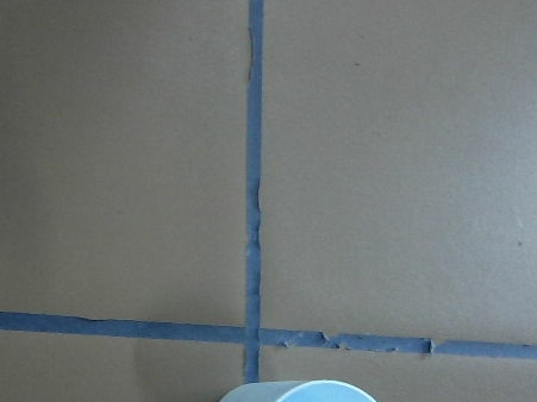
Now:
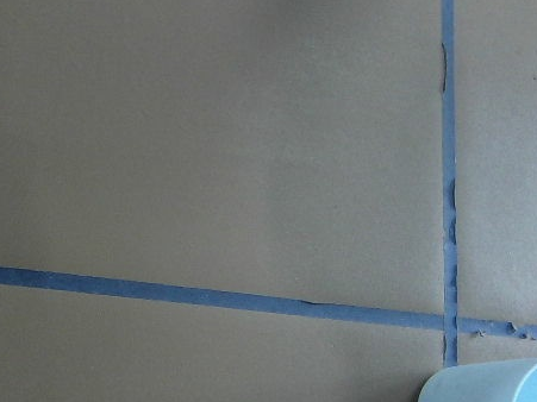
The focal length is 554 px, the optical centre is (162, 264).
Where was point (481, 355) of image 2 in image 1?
[287, 368]
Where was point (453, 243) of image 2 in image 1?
[256, 248]
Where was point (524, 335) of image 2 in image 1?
[337, 346]
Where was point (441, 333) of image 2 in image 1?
[241, 347]
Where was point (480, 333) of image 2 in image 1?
[285, 345]
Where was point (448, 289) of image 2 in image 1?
[250, 299]
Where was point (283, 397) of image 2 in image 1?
out of view
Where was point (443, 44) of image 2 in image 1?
[252, 30]
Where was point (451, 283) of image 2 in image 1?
[254, 292]
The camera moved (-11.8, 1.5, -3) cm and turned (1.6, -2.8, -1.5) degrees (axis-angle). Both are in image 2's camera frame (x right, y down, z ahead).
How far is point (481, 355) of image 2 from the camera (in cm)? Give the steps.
Match in image 1: (287, 368)
Lens distortion: small
With the camera's turn undone = (287, 368) rotated by (-1.6, 2.8, 1.5) degrees = (314, 389)
Shift in x = 314 - 481 = -167 px
Pixels from centre = 314 - 162 = 152 px
Depth = (focal length × move right - pixels from centre × move ahead) / shift = (554 × (-11.8) - 152 × (-3)) / (-167) = (-6537.2 - (-456)) / (-167) = -6081.2 / (-167) = 36.4 cm
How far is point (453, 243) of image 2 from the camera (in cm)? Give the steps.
Match in image 1: (256, 248)
Lens distortion: small
With the camera's turn undone = (256, 248) rotated by (-1.6, 2.8, 1.5) degrees = (284, 266)
Shift in x = 284 - 453 = -169 px
Pixels from centre = 284 - 162 = 122 px
Depth = (focal length × move right - pixels from centre × move ahead) / shift = (554 × (-11.8) - 122 × (-3)) / (-169) = (-6537.2 - (-366)) / (-169) = -6171.2 / (-169) = 36.5 cm
